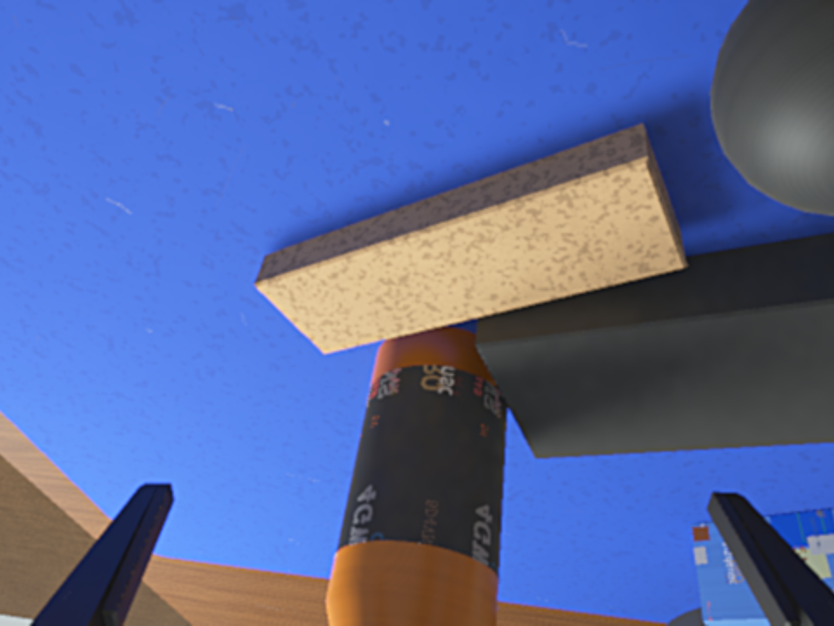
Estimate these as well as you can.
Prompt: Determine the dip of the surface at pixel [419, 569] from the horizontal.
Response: 90°

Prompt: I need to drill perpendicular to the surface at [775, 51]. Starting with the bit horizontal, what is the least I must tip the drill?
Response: 25°

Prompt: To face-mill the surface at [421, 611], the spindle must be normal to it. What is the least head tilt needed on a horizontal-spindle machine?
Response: 22°

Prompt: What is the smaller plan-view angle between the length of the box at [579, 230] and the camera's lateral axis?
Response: 29°

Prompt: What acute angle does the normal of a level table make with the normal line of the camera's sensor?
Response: 51°

